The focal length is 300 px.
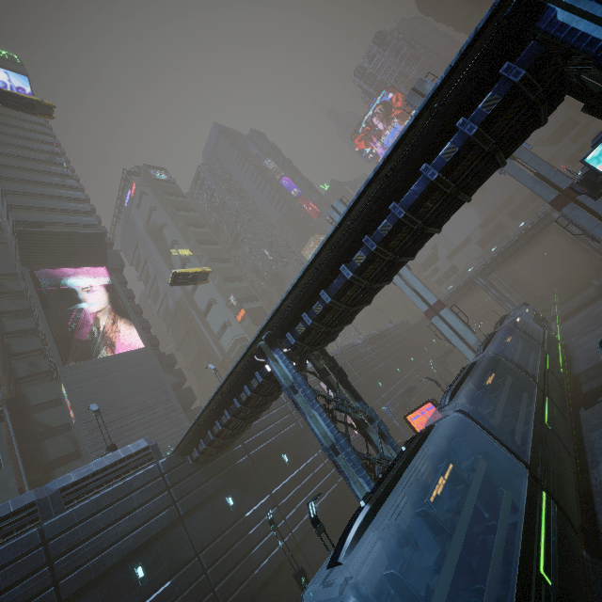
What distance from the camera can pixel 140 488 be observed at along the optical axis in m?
18.7

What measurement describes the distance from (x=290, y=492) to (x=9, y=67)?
267ft

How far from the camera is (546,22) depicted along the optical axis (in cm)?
679

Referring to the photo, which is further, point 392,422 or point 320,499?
point 392,422

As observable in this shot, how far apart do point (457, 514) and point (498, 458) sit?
3.48 meters

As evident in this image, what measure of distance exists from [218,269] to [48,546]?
176ft

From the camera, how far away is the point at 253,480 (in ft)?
74.3

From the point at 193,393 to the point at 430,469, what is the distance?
95.9 feet

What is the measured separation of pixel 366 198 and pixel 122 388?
33.7 meters

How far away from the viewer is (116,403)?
31.3m

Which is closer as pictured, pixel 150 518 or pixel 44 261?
pixel 150 518

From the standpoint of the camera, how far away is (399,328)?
178ft

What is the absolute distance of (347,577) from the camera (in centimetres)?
1766

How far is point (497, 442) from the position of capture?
35.7 ft

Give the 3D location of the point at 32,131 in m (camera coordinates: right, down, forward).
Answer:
(-44.14, -27.90, 49.47)

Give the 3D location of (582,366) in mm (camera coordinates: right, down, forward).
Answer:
(22579, 5240, 24125)

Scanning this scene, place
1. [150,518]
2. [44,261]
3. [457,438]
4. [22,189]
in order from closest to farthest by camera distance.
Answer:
[457,438], [150,518], [44,261], [22,189]

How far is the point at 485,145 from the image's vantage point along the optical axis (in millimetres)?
8031

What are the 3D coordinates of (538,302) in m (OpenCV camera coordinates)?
(50.48, 0.30, 63.97)

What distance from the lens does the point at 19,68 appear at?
54.7 m

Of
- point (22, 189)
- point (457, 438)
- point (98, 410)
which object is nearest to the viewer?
point (457, 438)

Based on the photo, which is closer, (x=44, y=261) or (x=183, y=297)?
(x=44, y=261)

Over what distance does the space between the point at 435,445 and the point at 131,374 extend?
109ft
